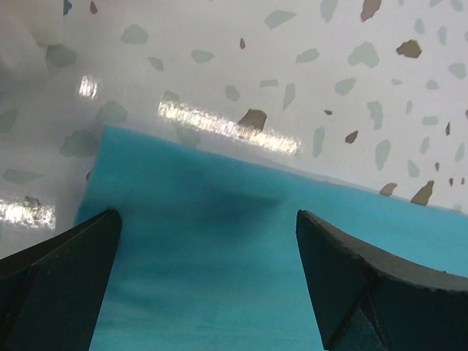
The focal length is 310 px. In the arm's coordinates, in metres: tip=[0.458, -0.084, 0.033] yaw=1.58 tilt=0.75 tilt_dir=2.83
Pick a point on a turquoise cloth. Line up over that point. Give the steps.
Turquoise cloth: pixel (207, 278)
Spot straight below the gripper: (201, 209)
Gap right in the picture ~ 0.004 m
Gap up in the picture ~ -0.041 m
Picture right, in the arm's axes = (cos(yaw), sin(yaw)) = (cos(1.58), sin(1.58)) = (-0.009, 1.000)
Picture up, in the arm's axes = (-sin(yaw), cos(yaw)) = (-1.000, -0.009)
Move = gap right * picture right + gap up * picture up = 0.004 * (-0.009, 1.000) + (-0.041) * (-1.000, -0.009) = (0.041, 0.004) m
New position = tip + move = (0.458, -0.084) + (0.041, 0.004) = (0.499, -0.080) m
Distance to move = sqrt(0.041**2 + 0.004**2) = 0.041 m
Already lined up (within 0.02 m)? 0.041 >= 0.02, so no
